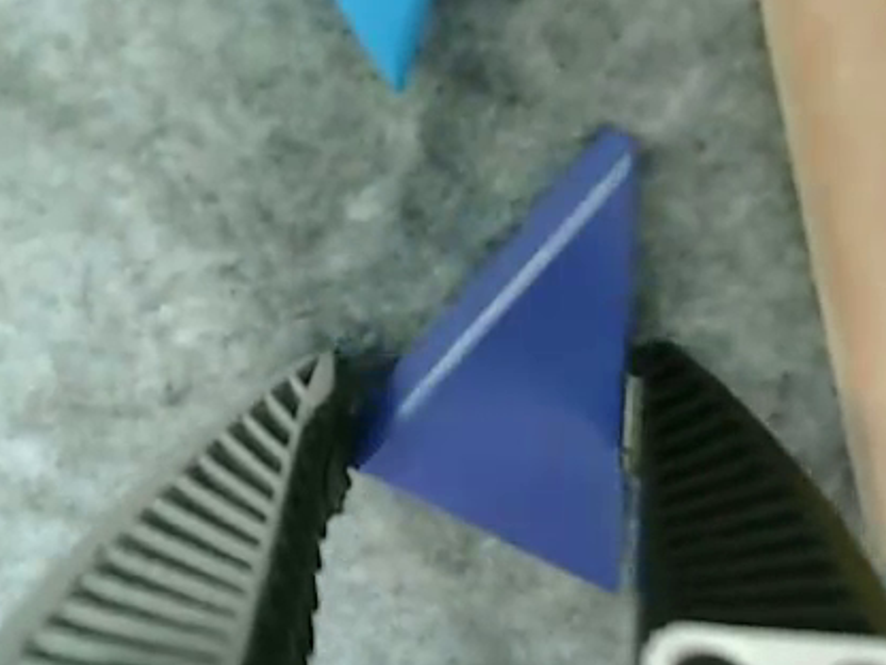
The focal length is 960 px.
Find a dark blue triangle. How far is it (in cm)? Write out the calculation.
Pixel: (497, 427)
Edge pixels: (412, 351), (623, 360)
Apparent span = √((623 − 412)² + (360 − 351)²) = 211 px
Actual span ≈ 2.4 cm
Distance from the camera = focal length × actual span / apparent span = 960 × 2.4 / 211 = 10.9 cm
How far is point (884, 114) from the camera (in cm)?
9.2
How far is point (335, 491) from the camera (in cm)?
11.0
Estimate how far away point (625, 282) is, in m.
0.101
